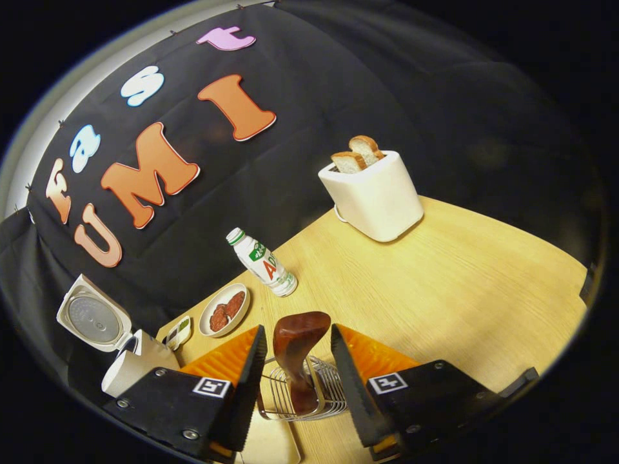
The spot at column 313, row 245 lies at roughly 561 mm from the camera.
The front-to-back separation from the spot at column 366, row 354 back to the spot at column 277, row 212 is 605 mm.
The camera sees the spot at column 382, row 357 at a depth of 90 mm.
